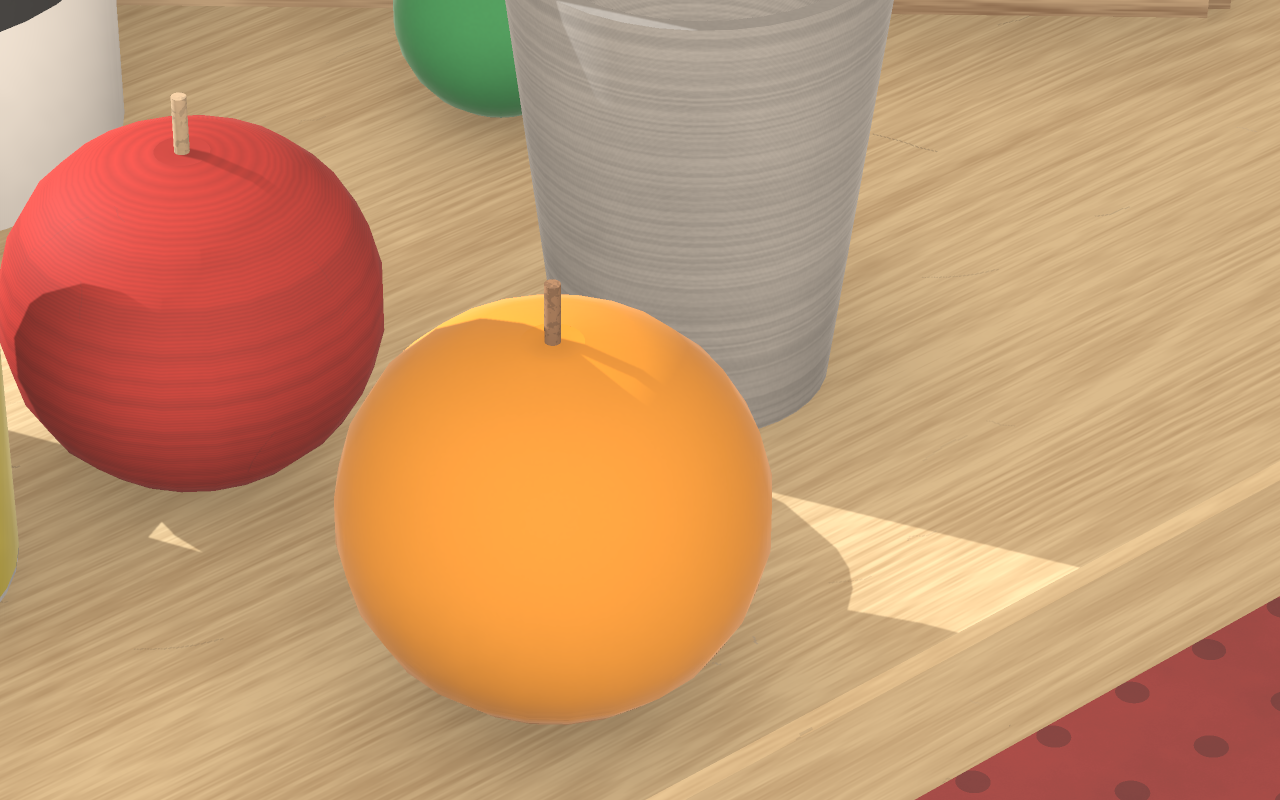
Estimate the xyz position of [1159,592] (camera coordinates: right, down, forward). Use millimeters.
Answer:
(86, 32, 710)

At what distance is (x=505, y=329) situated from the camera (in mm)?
642

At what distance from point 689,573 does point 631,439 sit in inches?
0.86

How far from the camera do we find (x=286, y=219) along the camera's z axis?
26.86 inches

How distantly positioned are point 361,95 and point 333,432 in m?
0.126

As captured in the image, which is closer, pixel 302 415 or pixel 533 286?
pixel 302 415

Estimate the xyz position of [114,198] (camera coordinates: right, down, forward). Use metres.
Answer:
(-0.083, -0.032, 0.681)

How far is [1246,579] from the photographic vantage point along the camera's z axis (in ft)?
2.382

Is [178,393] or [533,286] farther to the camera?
[533,286]

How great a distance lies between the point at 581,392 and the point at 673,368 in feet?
0.056

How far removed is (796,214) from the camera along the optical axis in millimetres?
699

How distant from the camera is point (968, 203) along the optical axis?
78.5 cm

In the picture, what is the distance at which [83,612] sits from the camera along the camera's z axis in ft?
2.245

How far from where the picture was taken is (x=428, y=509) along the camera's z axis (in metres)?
0.628

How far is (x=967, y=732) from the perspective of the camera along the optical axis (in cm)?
69.2

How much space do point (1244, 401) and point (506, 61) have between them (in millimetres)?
151

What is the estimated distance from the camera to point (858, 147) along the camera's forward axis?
27.72 inches

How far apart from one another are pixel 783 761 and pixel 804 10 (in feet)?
0.384

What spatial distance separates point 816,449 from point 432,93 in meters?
0.134

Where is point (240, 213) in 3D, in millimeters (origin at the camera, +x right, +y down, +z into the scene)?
(-63, -29, 679)
